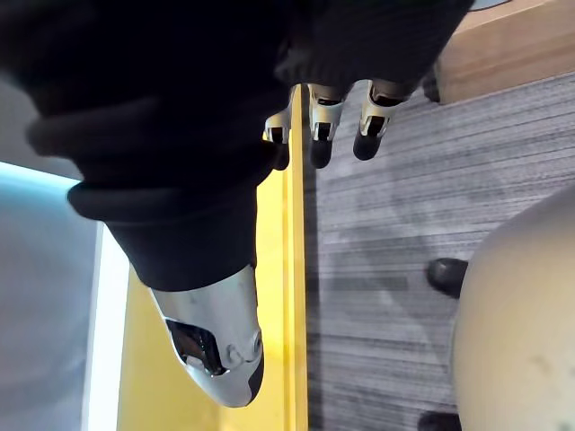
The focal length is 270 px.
Pixel column 249, row 397 has a depth from the camera of 89 mm.
From where the picture was taken, pixel column 403, row 64 is about 63 mm away.
From the camera's viewpoint, the closer of pixel column 442, row 209 and pixel column 43, row 276 is pixel column 442, row 209.
The extra depth of pixel column 69, row 286 over pixel column 458, row 121 is 265 mm.
